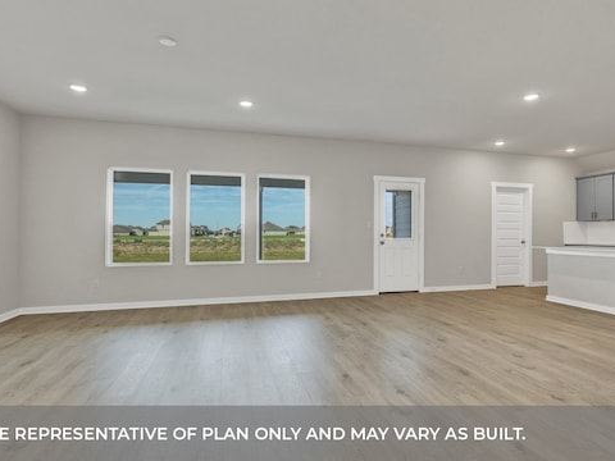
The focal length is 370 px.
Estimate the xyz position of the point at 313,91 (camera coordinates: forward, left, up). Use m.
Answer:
(4.47, -0.08, 1.66)

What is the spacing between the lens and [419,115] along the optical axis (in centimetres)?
531

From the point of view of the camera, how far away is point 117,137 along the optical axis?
19.6 feet

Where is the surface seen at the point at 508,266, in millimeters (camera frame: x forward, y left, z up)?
(7632, -4321, -786)

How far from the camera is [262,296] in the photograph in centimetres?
640

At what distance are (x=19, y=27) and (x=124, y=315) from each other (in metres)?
3.59

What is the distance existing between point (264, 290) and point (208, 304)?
0.92 metres

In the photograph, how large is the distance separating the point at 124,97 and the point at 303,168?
283 centimetres

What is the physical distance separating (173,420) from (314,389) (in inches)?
36.9

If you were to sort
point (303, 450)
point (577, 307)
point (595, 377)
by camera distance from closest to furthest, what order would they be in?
point (303, 450) < point (595, 377) < point (577, 307)

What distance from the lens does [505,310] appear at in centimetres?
533

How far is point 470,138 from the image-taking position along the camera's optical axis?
651cm

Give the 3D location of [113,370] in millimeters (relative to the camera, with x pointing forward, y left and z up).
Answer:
(3282, 1598, -1169)

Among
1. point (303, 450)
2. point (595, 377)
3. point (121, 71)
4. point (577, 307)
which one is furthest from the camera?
point (577, 307)

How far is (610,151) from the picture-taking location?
285 inches

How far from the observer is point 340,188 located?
6.74m

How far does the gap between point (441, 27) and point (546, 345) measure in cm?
323

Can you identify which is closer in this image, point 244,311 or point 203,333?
point 203,333

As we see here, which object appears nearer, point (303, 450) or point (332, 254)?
point (303, 450)

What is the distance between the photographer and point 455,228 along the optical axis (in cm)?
726

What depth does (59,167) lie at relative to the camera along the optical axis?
580 centimetres

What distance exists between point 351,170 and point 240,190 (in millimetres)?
2019

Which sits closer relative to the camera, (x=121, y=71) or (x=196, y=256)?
(x=121, y=71)
